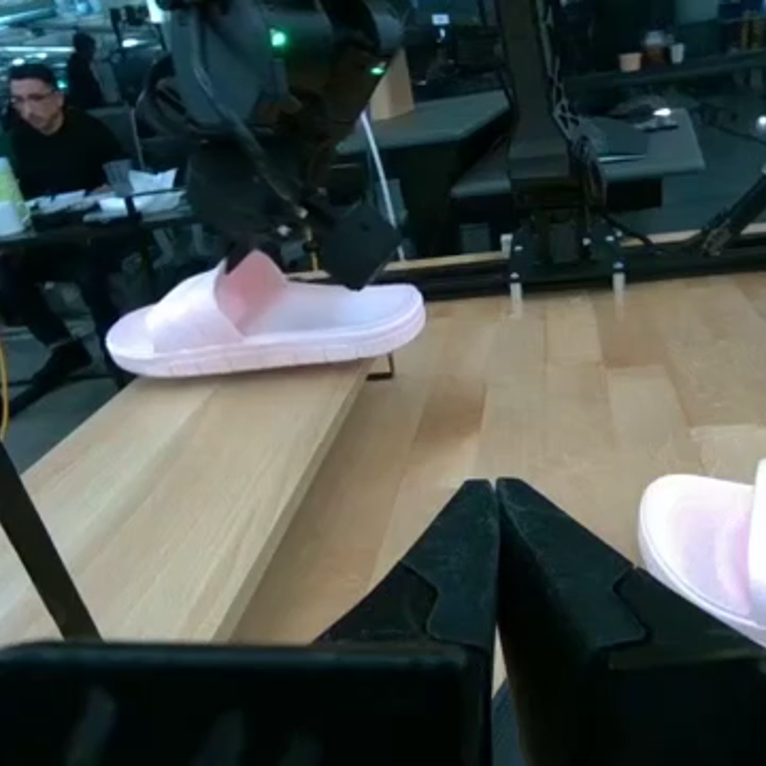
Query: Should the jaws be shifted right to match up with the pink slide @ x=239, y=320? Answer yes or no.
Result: no
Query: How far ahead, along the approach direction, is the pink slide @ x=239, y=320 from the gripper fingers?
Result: around 41.2cm
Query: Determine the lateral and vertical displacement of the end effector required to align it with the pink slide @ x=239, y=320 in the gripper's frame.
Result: 15.8cm left, then 7.2cm down
